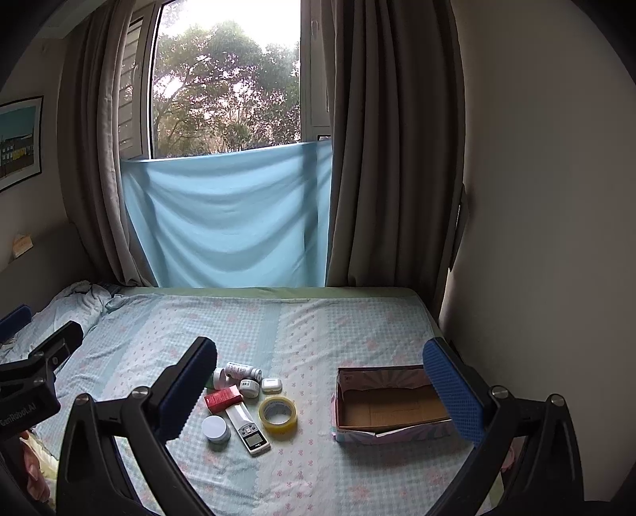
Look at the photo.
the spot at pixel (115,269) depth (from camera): 100.3 centimeters
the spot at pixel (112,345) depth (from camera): 70.6 centimeters
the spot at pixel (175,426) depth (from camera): 6.6 centimeters
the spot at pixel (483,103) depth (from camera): 57.7 centimeters
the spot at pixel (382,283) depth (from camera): 111.8 centimeters
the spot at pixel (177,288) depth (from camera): 107.5 centimeters
